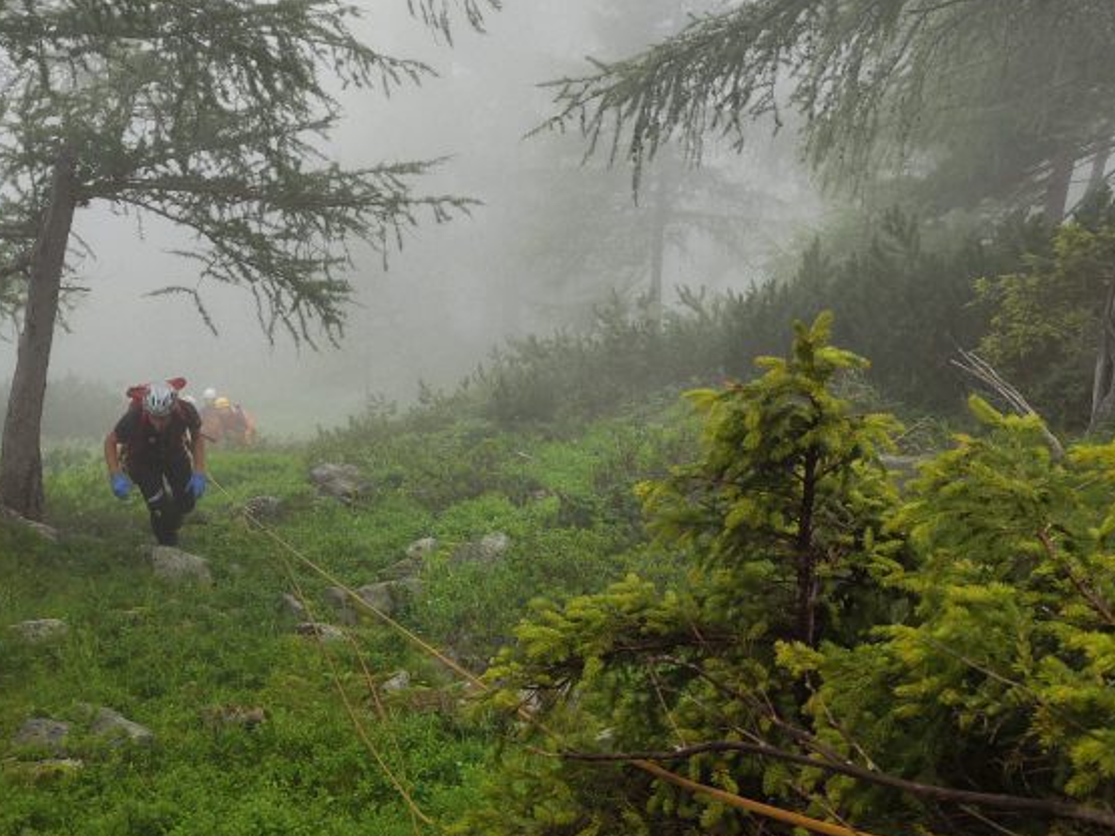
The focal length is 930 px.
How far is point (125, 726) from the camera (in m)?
5.48
